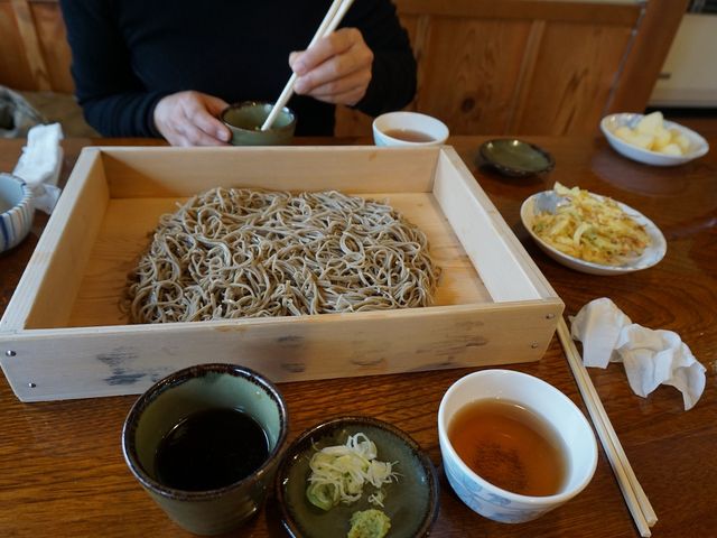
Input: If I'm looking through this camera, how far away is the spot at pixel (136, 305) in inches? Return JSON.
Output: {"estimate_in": 19.7}
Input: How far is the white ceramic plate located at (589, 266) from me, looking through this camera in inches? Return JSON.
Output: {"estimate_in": 22.0}
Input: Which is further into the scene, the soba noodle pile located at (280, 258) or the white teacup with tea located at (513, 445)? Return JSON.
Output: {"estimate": "soba noodle pile"}
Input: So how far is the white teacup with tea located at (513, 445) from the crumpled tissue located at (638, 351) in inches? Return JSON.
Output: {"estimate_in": 5.5}
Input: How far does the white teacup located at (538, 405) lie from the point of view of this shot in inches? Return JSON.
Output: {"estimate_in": 16.6}
